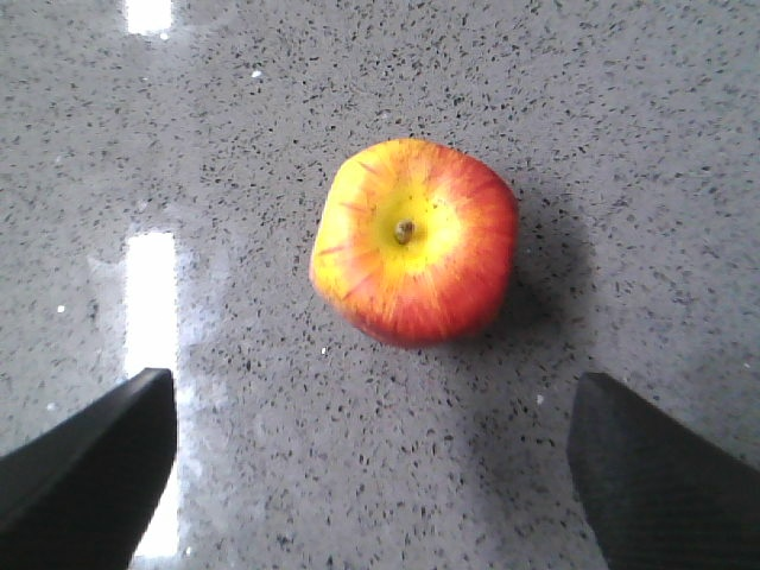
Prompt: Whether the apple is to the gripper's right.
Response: Yes

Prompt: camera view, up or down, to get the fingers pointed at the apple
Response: up

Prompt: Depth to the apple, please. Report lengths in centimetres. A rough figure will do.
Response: 18

